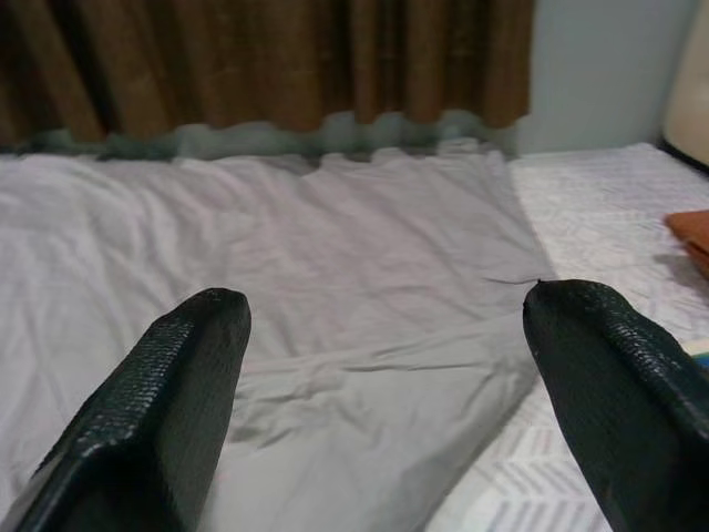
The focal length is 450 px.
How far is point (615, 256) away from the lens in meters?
0.668

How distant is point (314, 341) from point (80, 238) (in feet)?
1.655

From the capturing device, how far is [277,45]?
32.32 inches

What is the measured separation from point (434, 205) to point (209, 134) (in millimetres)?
574

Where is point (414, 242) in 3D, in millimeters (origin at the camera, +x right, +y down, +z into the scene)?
(92, -38, 712)

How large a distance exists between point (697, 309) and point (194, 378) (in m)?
0.663

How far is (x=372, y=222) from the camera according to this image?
774mm

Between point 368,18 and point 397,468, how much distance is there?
0.790m

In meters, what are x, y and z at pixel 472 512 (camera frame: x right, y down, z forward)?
(0.097, 0.207, 0.370)

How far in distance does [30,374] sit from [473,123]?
3.015ft

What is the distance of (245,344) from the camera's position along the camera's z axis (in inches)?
4.13

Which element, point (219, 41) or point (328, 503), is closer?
point (328, 503)

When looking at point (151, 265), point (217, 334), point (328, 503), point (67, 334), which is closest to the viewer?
point (217, 334)

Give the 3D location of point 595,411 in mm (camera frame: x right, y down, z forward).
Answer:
(40, 24, 73)

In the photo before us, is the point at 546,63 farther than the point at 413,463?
Yes

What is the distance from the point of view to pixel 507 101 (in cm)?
88.2

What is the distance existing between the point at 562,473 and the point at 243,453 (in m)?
0.282

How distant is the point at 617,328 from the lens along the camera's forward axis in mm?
70

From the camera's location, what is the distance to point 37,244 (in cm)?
75.5

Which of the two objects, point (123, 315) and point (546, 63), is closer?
point (123, 315)

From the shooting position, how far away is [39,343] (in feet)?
1.823

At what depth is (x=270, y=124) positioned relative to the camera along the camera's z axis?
1018 mm

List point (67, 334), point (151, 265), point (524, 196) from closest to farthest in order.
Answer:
point (67, 334)
point (151, 265)
point (524, 196)
